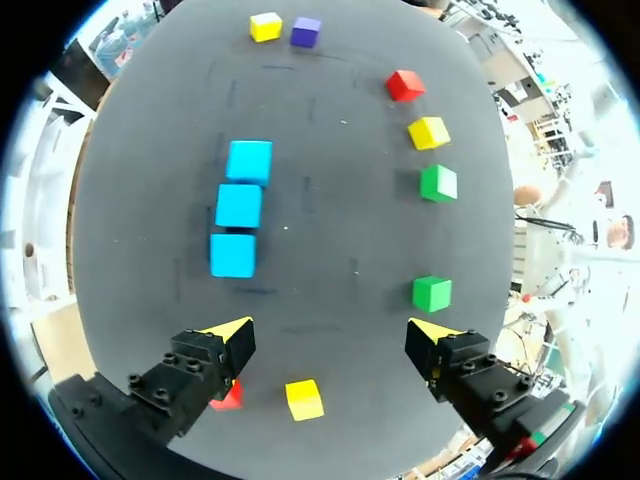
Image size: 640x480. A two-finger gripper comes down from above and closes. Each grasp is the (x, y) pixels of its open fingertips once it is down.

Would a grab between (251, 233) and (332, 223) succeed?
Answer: No

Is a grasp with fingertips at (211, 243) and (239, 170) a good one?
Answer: No

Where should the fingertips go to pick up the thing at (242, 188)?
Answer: [[203, 216], [283, 206]]

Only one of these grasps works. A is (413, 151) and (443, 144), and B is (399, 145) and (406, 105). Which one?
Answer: A

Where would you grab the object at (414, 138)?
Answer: [[416, 155], [421, 115]]

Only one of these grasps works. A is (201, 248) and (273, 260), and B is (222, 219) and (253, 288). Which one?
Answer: A

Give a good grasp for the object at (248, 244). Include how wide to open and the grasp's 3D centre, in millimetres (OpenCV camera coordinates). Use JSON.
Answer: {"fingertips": [[207, 253], [268, 253]], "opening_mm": 53, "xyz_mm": [-75, 7, 158]}

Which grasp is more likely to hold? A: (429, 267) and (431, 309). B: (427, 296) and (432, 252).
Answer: A

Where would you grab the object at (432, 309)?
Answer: [[422, 313], [428, 268]]

